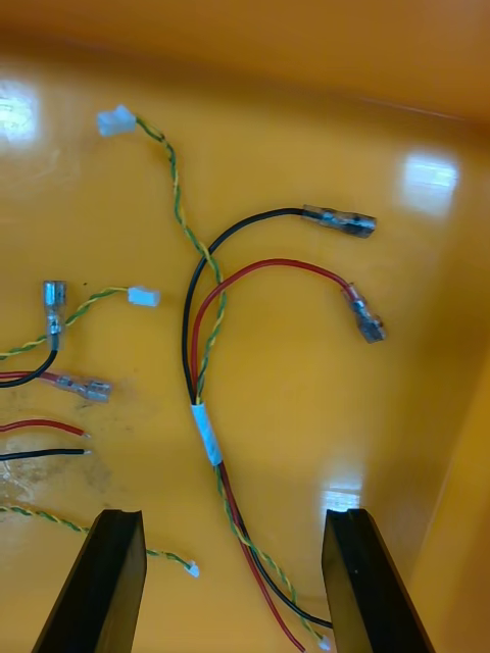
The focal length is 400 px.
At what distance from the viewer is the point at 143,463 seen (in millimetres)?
145

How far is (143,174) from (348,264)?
0.07 m

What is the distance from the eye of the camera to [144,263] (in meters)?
0.13

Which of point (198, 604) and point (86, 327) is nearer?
point (86, 327)

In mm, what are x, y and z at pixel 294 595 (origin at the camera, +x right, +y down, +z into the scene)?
(24, 112, 165)

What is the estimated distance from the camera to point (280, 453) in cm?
14.7

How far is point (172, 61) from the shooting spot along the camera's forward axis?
112 millimetres

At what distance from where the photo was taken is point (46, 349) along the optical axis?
5.17 inches

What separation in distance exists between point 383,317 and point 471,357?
0.120 feet

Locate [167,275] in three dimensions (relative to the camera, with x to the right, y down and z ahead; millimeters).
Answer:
(-22, -16, 128)

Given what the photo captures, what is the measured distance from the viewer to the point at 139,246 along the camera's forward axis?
4.94 inches

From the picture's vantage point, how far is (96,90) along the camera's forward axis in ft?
0.37

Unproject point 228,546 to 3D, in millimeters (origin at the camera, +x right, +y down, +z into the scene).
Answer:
(-3, 86, 157)

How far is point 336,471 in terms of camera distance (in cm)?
15.1

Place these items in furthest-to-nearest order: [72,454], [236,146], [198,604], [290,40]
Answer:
[198,604]
[72,454]
[236,146]
[290,40]

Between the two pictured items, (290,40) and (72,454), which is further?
(72,454)

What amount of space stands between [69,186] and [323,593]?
0.596 ft

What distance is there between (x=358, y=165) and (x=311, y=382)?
7.2 centimetres

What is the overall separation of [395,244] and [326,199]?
2.7 cm

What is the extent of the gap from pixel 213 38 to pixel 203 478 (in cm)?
13.7

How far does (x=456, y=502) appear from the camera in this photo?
0.15m

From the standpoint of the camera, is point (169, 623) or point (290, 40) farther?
point (169, 623)

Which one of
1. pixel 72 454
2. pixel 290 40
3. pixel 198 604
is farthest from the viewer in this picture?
pixel 198 604
